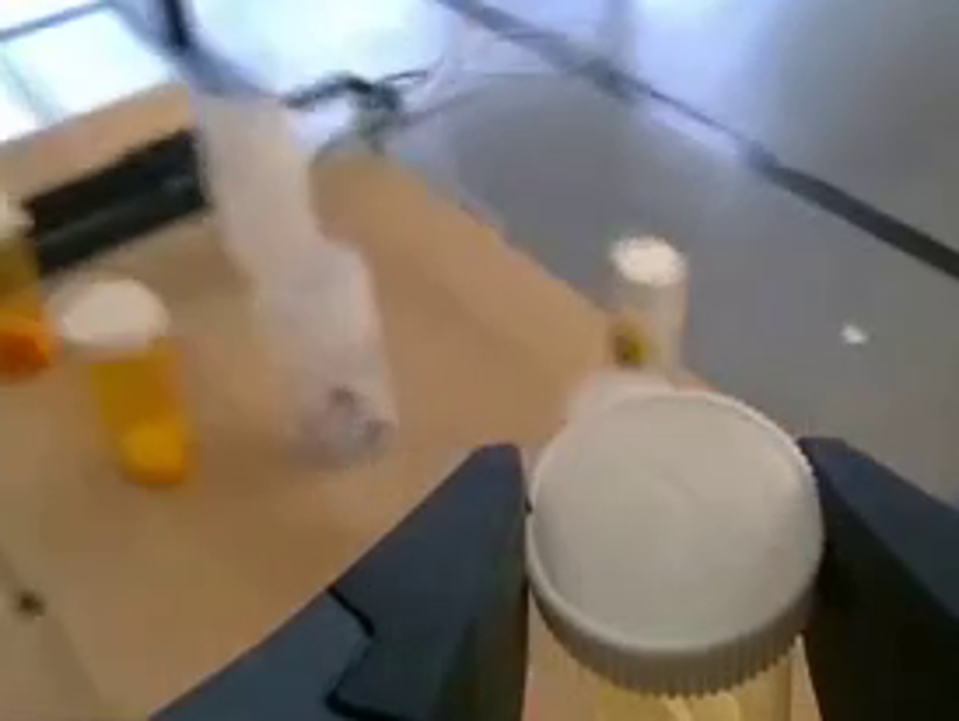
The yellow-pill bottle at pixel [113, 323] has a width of 0.02 m.
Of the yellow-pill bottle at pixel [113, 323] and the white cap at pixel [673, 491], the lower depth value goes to the white cap.
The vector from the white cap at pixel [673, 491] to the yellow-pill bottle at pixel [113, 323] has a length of 0.25 m.
